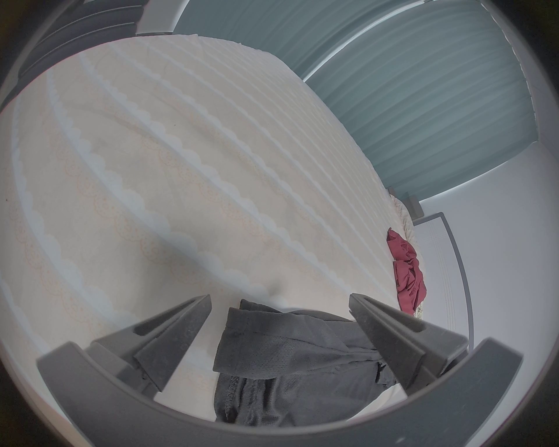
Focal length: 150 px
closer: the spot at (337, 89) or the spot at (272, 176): The spot at (272, 176)
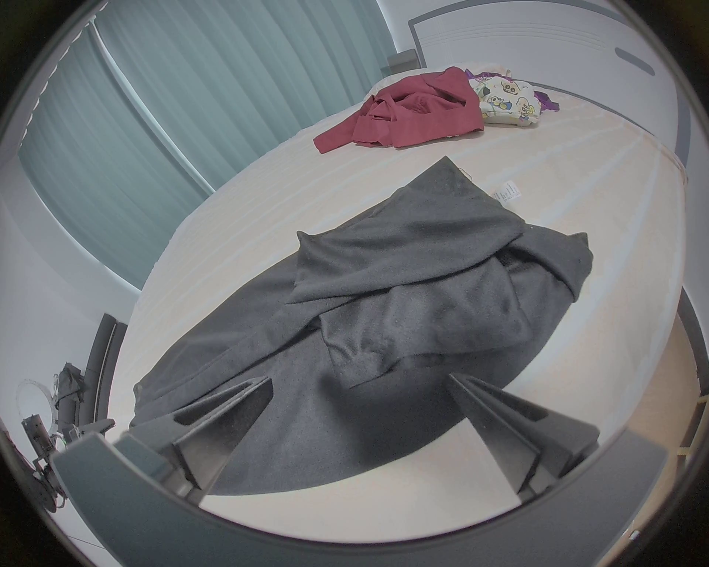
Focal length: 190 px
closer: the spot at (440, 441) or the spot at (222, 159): The spot at (440, 441)
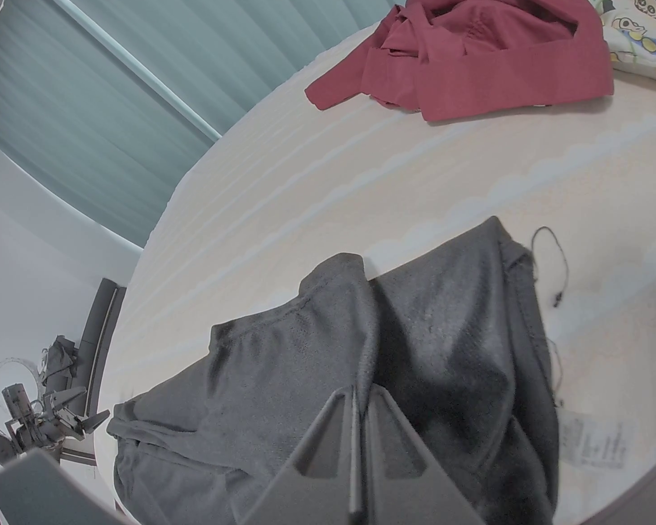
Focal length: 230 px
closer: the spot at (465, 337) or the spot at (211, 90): The spot at (465, 337)
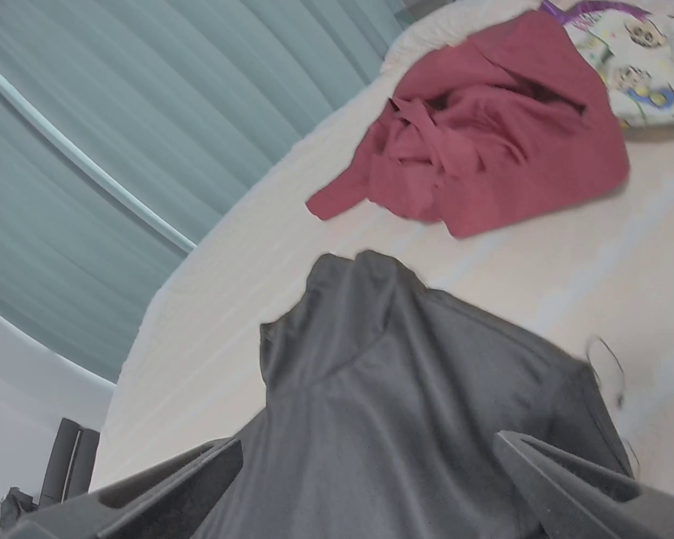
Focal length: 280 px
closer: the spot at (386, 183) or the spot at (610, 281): The spot at (610, 281)
